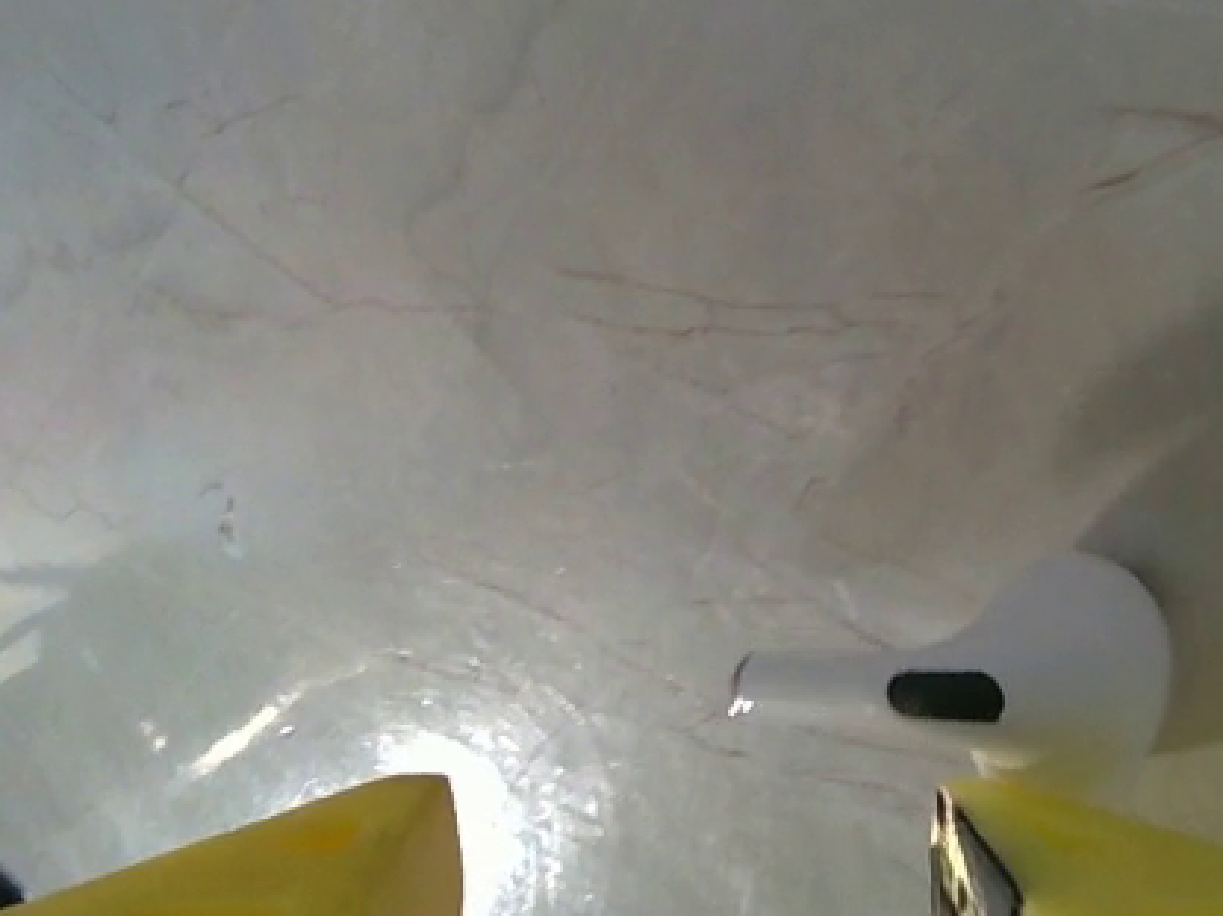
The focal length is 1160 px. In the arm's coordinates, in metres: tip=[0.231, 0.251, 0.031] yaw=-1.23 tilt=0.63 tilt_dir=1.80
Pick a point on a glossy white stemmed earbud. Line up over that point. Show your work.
Glossy white stemmed earbud: pixel (1047, 670)
Going straight down, the gripper lands at: (813, 717)
Error right in the image ≈ 0.022 m
Error up in the image ≈ 0.017 m
Image right, in the arm's axes = (cos(yaw), sin(yaw)) = (cos(-1.23), sin(-1.23)) = (0.334, -0.942)
Image up, in the arm's axes = (-sin(yaw), cos(yaw)) = (0.942, 0.334)
Move = error right × image right + error up × image up = 0.022 × (0.334, -0.942) + 0.017 × (0.942, 0.334) = (0.023, -0.015) m
Goal = tip + move = (0.231, 0.251) + (0.023, -0.015) = (0.254, 0.236) m
Length of the move = √(0.023² + (-0.015)²) = 0.027 m
Lined up before moving (within 0.02 m)? 0.027 ≥ 0.02, so no
